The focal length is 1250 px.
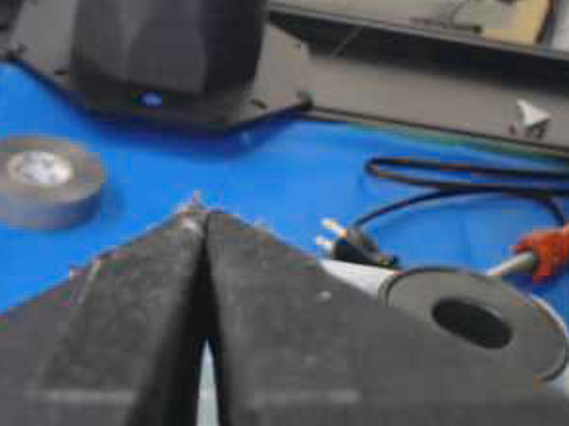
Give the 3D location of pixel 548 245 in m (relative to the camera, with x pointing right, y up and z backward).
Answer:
(0.145, -0.018, -0.698)

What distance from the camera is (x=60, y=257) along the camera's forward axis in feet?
2.152

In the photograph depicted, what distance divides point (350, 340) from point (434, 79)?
0.826 m

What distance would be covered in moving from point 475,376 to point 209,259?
46 millimetres

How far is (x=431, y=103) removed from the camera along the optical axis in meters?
0.883

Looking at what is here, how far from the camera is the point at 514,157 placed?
824 mm

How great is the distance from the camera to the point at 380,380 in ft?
0.309

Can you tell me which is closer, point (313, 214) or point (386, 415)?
point (386, 415)

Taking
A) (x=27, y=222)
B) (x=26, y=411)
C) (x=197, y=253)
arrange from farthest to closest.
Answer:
1. (x=27, y=222)
2. (x=197, y=253)
3. (x=26, y=411)

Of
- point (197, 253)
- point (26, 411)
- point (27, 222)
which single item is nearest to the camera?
point (26, 411)

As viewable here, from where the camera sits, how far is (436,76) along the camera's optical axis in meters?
0.922

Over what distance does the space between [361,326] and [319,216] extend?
61.7 centimetres

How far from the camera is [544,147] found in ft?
2.730

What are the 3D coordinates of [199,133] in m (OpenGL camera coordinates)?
(-0.053, 0.050, -0.783)

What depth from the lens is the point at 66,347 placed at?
0.326ft

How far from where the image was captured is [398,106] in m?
0.870

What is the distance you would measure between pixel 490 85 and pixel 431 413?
33.36 inches

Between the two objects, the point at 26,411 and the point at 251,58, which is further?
the point at 251,58

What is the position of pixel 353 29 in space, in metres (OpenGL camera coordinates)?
(0.052, 0.138, -0.950)

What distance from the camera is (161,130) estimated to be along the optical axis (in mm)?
791

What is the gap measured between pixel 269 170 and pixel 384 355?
66.5 cm

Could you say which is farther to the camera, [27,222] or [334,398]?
[27,222]

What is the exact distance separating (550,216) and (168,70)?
0.251 metres
